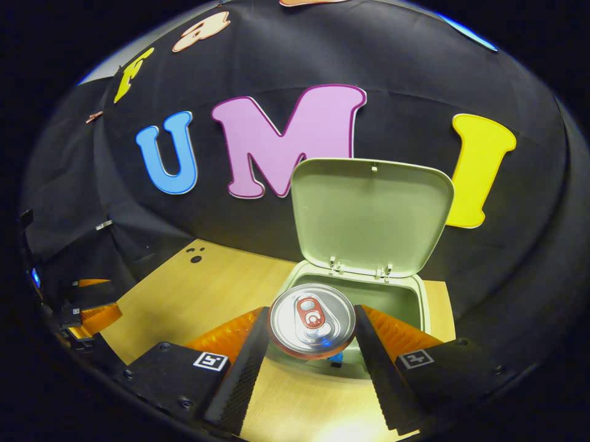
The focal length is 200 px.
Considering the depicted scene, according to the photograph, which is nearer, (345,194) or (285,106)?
(345,194)

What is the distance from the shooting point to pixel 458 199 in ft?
0.994

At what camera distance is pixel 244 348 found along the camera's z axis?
83 mm

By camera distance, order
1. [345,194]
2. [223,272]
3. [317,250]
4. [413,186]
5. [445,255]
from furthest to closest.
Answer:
1. [223,272]
2. [445,255]
3. [317,250]
4. [345,194]
5. [413,186]

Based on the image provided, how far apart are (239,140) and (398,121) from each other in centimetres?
33.4

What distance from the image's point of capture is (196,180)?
529mm

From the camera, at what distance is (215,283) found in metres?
0.623

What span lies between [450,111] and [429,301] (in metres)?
0.591

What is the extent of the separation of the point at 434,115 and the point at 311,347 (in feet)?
1.339

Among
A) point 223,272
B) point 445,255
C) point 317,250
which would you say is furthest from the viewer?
point 223,272

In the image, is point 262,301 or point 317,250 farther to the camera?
point 262,301

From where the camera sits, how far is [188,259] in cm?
75.6

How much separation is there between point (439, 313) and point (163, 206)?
110.7cm

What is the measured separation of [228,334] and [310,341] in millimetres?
54

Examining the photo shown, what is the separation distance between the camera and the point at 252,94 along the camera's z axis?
1.075ft

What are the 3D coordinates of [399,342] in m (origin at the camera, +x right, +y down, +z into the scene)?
(0.056, 0.076, 0.077)

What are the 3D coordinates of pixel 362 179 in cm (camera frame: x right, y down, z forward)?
(7.0, -5.0, 19.4)

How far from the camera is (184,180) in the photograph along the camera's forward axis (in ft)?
1.733

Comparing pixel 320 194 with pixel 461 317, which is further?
pixel 461 317

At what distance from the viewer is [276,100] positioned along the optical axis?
0.325 metres

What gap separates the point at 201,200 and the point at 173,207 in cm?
21.3

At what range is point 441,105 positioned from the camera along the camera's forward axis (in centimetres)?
21.3

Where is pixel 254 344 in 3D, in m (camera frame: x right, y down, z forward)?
(-0.025, 0.080, 0.091)
